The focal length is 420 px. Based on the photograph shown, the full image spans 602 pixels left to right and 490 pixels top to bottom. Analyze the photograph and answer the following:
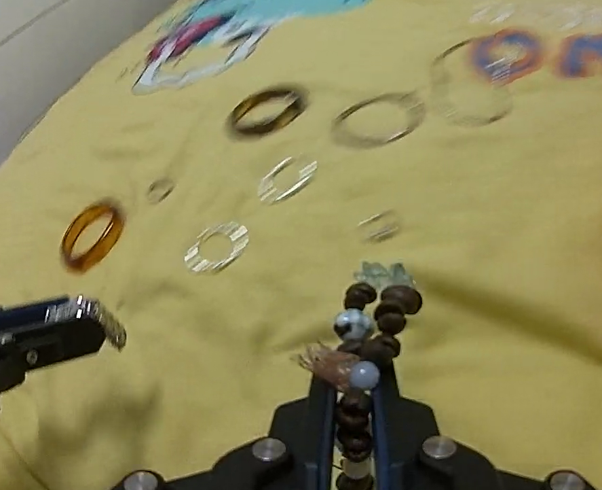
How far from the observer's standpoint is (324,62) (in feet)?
1.376

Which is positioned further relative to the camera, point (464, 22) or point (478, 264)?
point (464, 22)

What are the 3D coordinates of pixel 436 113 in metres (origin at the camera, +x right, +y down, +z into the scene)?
(0.103, -0.103, 0.301)

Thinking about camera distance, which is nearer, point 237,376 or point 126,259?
point 237,376

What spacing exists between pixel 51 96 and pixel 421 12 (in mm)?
1260

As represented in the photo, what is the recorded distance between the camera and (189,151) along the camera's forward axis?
38.3 centimetres

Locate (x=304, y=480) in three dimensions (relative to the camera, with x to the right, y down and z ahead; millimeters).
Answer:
(0, 46, 72)

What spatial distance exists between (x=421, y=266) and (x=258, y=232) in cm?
11.4

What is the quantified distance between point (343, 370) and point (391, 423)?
0.023 metres

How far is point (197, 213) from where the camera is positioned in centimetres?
31.8

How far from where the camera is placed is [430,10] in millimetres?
471

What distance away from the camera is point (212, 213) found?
1.018 feet

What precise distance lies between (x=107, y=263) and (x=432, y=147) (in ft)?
0.896

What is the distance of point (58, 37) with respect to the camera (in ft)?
3.759

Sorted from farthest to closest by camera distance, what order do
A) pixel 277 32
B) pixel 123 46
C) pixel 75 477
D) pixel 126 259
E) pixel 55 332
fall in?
pixel 123 46, pixel 277 32, pixel 126 259, pixel 75 477, pixel 55 332

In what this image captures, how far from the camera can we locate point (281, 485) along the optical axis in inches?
2.79

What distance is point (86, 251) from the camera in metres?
0.348
